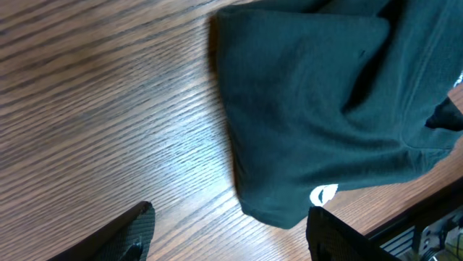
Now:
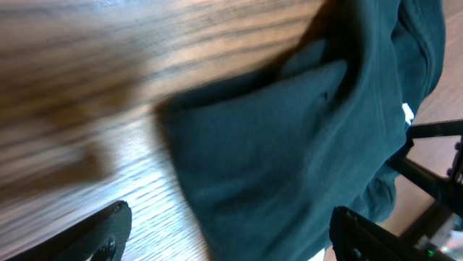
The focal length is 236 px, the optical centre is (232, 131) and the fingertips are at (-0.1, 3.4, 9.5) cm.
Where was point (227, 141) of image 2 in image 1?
[270, 47]
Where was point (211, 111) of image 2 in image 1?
[266, 15]
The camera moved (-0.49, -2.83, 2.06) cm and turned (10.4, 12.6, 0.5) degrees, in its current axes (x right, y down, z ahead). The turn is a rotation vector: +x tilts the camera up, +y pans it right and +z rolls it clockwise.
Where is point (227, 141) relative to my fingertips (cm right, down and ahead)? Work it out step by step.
Same point in image 1: (270, 47)
Lens distortion: small
Without the rotation = (270, 47) rotated by (-10.4, -12.6, -0.5) degrees = (217, 93)
Shift in y = 93 - 141 = -48 px
Pixels from centre = 93 - 131 = -38 px
Depth = (focal length * move down - pixels from centre * move ahead) / shift = (236 * (-2.83) - (-38) * 2.06) / (-48) = (-667.88 - (-78.28)) / (-48) = -589.6 / (-48) = 12.3 cm
Right of the camera = (x - centre x) * depth / focal length = (227 - 232) * 12.3 / 236 = -0.3 cm
Down from the camera = (y - centre y) * depth / focal length = (141 - 131) * 12.3 / 236 = 0.5 cm
Offset = (right, down, depth) - fingertips = (-0.3, 0.5, 12.3) - (-0.1, 3.4, 9.5) = (-0.2, -2.9, 2.8) cm
If I closed now, would that point be between the fingertips? no
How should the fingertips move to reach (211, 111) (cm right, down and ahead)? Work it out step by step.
Same point in image 1: (266, 15)
Lens distortion: small
Without the rotation = (266, 15) rotated by (-10.4, -12.6, -0.5) degrees = (212, 65)
Shift in y = 65 - 111 = -46 px
Pixels from centre = 65 - 131 = -66 px
Depth = (focal length * move down - pixels from centre * move ahead) / shift = (236 * (-2.83) - (-66) * 2.06) / (-46) = (-667.88 - (-135.96)) / (-46) = -531.92 / (-46) = 11.6 cm
Right of the camera = (x - centre x) * depth / focal length = (211 - 232) * 11.6 / 236 = -1.0 cm
Down from the camera = (y - centre y) * depth / focal length = (111 - 131) * 11.6 / 236 = -1.0 cm
Offset = (right, down, depth) - fingertips = (-1.0, -1.0, 11.6) - (-0.1, 3.4, 9.5) = (-0.9, -4.4, 2.1) cm
If I closed now, would that point be between the fingertips? no
